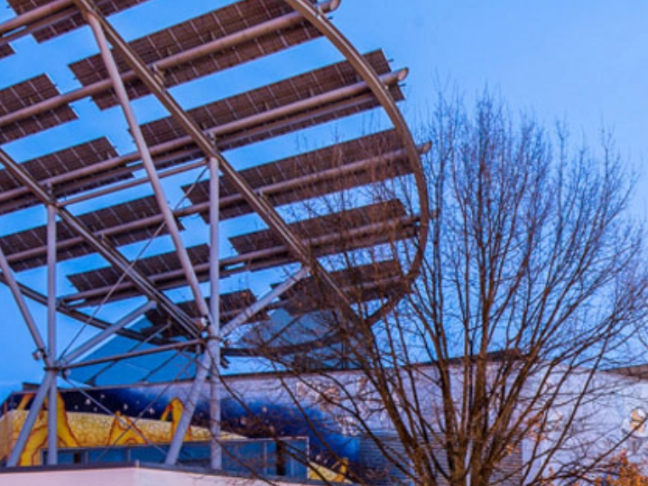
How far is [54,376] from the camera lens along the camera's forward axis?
119ft

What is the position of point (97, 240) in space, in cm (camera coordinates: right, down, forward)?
(-597, -5, 3851)

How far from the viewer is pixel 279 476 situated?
101 feet

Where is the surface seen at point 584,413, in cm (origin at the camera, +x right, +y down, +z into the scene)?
(705, 461, 3829)

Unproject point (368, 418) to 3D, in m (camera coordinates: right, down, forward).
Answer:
(1.23, 4.84, 39.34)

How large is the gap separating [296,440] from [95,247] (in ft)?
25.2

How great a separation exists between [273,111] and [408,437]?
9.44 meters

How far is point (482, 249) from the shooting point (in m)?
27.2

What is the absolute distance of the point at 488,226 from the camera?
89.3 ft

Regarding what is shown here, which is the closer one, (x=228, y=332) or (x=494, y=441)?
(x=494, y=441)

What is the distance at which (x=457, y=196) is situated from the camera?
2756 centimetres

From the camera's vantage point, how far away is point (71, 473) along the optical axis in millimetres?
26823

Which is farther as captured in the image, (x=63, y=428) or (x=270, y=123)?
(x=63, y=428)

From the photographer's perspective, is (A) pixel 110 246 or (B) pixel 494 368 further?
(A) pixel 110 246

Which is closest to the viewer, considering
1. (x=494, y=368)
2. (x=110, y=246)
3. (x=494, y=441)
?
(x=494, y=441)

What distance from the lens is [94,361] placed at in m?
35.9

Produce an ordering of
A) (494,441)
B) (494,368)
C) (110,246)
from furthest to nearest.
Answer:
(110,246) > (494,368) > (494,441)

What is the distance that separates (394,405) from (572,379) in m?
12.3

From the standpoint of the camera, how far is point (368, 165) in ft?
95.6

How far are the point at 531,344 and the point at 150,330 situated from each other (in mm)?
18641

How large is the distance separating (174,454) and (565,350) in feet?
30.6

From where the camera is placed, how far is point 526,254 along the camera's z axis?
88.9 ft

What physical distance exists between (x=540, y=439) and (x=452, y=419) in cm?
230
